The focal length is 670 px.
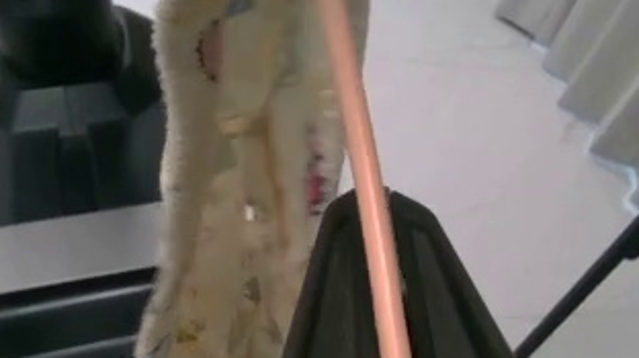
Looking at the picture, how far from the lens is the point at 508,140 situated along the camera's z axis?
1.662 meters

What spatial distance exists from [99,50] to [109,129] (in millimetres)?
57

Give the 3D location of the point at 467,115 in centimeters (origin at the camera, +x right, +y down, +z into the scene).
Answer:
(38.0, -16.0, 169.3)

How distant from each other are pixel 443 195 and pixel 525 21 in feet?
2.517

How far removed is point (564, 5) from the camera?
1.846 metres

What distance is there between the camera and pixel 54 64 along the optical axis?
46.4 cm

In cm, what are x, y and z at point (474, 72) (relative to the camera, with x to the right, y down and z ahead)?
(42.3, -28.8, 181.6)

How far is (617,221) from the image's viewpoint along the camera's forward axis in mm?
1557

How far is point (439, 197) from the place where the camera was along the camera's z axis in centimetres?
148.3

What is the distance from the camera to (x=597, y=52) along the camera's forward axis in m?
1.679

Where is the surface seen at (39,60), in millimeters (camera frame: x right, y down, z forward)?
(-193, -82, 461)

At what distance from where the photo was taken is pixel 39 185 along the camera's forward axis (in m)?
0.434

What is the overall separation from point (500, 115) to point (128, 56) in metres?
1.369

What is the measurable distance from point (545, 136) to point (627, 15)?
1.112ft

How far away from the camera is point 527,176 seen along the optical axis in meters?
1.592

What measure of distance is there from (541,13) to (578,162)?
0.511 metres

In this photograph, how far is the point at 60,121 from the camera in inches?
18.41
